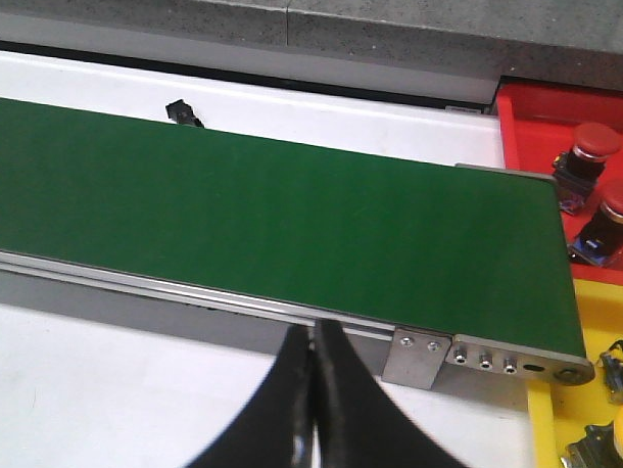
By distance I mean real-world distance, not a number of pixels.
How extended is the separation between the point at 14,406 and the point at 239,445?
1.077 feet

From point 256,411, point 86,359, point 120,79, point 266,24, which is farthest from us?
point 120,79

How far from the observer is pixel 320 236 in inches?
13.40

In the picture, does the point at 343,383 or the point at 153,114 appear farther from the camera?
the point at 153,114

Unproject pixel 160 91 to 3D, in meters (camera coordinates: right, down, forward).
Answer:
(-0.169, -0.159, 0.562)

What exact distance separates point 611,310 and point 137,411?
0.336 m

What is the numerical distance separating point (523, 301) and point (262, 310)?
0.160 meters

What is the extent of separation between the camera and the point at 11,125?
16.06 inches

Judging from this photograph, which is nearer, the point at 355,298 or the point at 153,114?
the point at 355,298

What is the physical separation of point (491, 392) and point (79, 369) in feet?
0.921

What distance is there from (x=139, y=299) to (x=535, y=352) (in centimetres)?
24.5

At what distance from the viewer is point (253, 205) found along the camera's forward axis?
1.169 feet

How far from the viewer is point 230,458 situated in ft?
0.215

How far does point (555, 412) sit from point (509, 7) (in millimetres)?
391

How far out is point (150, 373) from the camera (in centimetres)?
34.6

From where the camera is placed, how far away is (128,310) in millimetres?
347

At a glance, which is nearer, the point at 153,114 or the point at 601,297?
the point at 601,297

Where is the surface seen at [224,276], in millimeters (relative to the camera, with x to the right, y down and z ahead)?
(-55, 27, 316)

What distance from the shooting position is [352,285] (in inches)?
12.41

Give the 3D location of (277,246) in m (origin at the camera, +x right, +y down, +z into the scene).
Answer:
(-0.023, 0.008, 0.333)

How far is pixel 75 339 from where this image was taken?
1.184 ft

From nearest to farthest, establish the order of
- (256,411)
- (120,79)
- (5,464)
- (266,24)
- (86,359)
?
1. (256,411)
2. (5,464)
3. (86,359)
4. (266,24)
5. (120,79)

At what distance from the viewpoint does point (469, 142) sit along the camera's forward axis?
518mm
